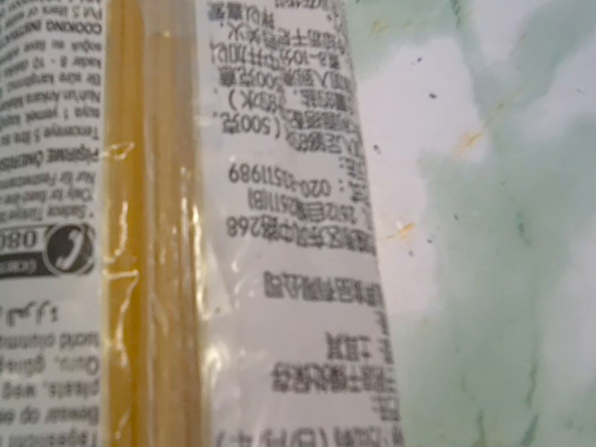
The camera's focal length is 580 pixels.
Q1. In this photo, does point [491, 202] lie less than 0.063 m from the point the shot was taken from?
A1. no

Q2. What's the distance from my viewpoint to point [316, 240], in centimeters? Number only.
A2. 8.8

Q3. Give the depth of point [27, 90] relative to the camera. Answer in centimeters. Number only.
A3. 8.4

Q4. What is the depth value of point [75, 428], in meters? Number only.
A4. 0.071

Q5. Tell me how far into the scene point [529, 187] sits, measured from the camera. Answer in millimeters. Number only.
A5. 132

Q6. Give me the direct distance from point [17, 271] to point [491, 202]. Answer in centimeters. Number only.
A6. 9.5

